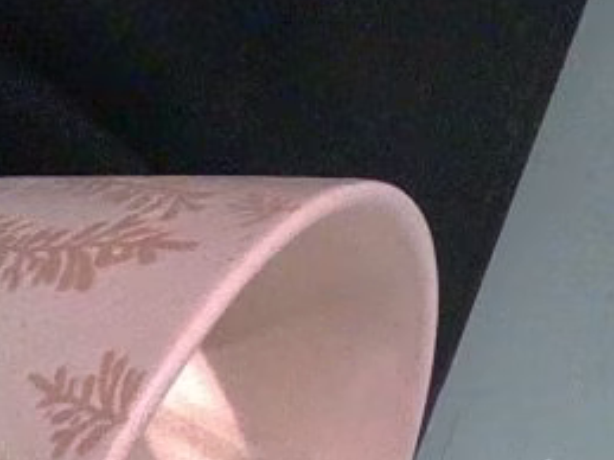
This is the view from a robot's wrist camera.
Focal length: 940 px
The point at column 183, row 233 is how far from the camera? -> 12.1 centimetres
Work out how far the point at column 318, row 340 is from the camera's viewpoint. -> 20.2 centimetres
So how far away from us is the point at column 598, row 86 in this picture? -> 86.9 centimetres
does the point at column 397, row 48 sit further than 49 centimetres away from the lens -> no
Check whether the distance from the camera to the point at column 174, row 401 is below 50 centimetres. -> yes
